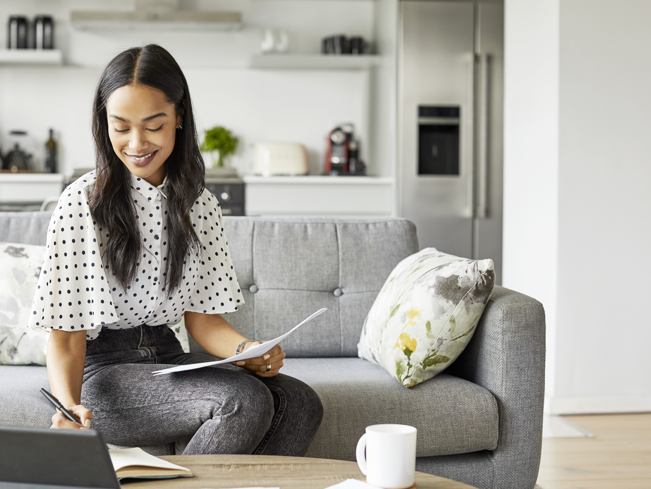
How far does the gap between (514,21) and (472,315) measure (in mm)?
2223

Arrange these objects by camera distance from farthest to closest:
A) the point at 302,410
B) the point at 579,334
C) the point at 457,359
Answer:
1. the point at 579,334
2. the point at 457,359
3. the point at 302,410

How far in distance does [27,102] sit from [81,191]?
4064 mm

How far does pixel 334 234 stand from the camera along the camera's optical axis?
2.31 meters

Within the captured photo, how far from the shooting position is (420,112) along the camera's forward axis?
4.99 meters

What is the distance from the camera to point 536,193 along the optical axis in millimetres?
3405

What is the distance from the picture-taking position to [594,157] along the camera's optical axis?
3240mm

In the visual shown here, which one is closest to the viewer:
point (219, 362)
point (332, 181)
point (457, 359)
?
point (219, 362)

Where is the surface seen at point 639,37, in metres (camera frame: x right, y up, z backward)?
(1.23, 0.81, -3.26)

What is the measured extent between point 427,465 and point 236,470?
0.76 meters

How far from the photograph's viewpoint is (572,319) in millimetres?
3231

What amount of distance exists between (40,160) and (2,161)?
0.83 ft

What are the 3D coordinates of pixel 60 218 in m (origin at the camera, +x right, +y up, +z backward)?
(-0.47, 0.05, -1.43)

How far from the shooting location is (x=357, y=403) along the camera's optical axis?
1761 millimetres

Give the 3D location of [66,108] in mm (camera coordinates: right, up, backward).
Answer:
(-1670, 879, -5219)

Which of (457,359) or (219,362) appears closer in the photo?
(219,362)

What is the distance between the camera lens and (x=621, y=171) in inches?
128

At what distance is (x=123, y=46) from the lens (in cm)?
518

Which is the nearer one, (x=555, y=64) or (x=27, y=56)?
(x=555, y=64)

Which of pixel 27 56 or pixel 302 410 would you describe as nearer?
pixel 302 410

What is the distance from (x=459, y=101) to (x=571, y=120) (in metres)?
1.83

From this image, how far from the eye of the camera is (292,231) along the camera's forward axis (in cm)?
230

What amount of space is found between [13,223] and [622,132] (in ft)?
7.57
